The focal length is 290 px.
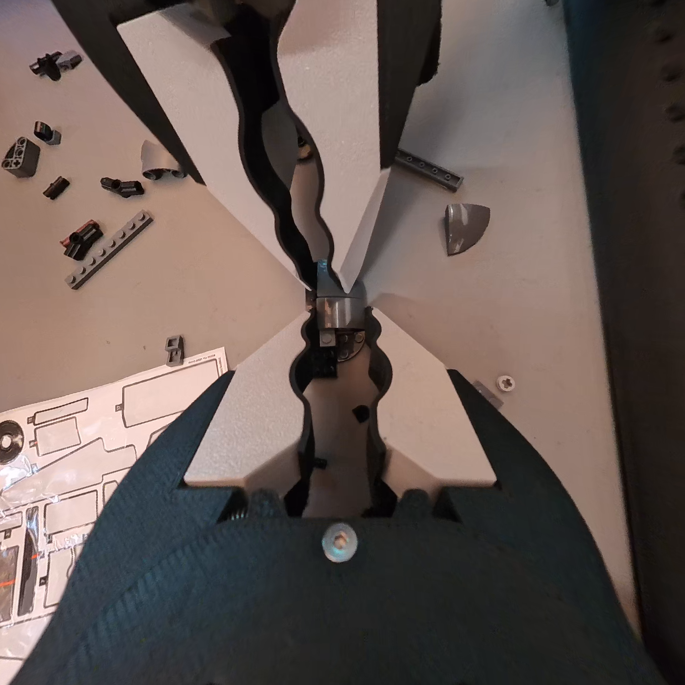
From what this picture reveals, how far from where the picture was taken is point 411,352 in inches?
4.00

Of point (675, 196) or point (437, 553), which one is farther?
point (675, 196)

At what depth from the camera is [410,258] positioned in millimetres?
158

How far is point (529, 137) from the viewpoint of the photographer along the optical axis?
16.1 cm

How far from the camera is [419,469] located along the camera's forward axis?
65 millimetres

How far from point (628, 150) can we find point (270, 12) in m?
0.166

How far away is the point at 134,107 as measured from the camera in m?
0.086

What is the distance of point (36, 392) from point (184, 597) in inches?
7.92

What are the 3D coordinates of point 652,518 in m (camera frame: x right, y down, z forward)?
(0.129, 0.074, 0.120)

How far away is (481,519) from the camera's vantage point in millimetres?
56

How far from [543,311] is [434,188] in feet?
0.292

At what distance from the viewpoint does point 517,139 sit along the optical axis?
161 millimetres

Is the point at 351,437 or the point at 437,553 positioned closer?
the point at 437,553

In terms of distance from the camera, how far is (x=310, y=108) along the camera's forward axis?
78 mm

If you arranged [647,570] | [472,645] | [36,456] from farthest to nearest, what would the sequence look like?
[36,456]
[647,570]
[472,645]

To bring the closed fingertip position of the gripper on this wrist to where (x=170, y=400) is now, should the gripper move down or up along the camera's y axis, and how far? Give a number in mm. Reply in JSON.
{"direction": "down", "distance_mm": 48}

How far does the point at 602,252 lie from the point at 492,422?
0.131 m

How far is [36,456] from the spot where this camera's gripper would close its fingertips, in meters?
0.188

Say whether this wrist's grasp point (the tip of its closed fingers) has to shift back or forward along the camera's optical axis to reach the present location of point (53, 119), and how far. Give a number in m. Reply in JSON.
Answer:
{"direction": "forward", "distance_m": 0.047}

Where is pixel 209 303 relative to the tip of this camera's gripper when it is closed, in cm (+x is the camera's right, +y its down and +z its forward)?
(-7.7, -0.7, 1.5)

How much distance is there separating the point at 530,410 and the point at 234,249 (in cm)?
18.1

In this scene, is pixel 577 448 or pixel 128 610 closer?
pixel 128 610

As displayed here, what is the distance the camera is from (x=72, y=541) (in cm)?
14.9

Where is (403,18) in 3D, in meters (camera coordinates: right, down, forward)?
(0.013, -0.070, 0.062)

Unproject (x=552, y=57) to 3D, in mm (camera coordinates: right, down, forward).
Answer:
(121, -165, 166)

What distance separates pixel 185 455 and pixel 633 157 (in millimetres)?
219

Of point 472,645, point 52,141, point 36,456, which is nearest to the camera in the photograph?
point 472,645
